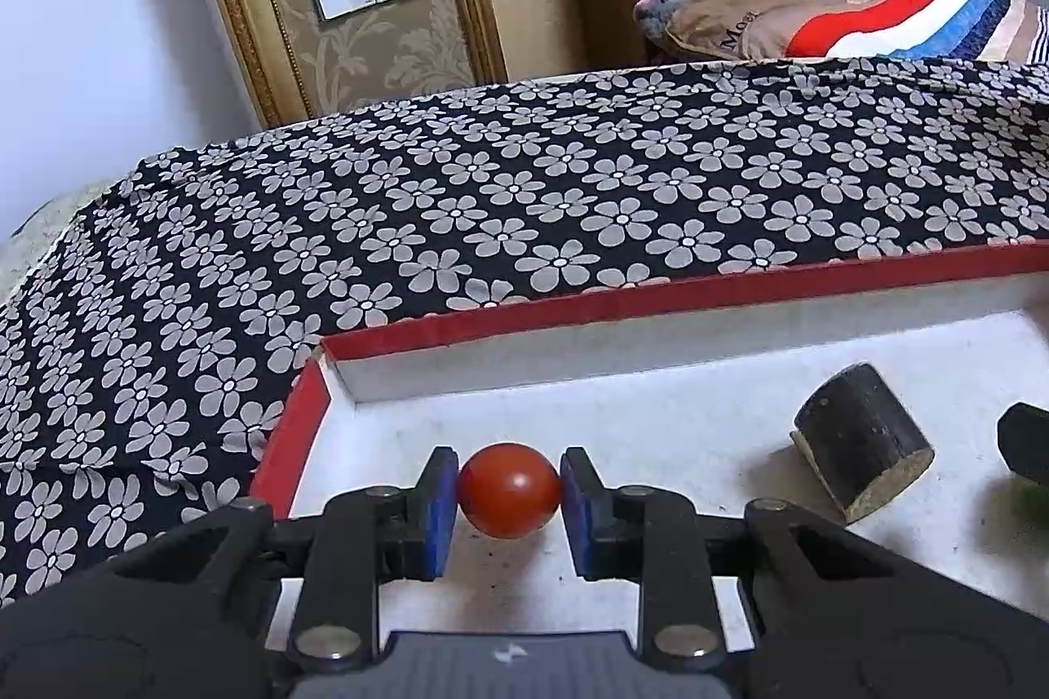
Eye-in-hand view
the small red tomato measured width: 0.023 meters
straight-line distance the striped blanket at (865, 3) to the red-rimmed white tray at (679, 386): 1.137 meters
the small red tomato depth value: 0.134 meters
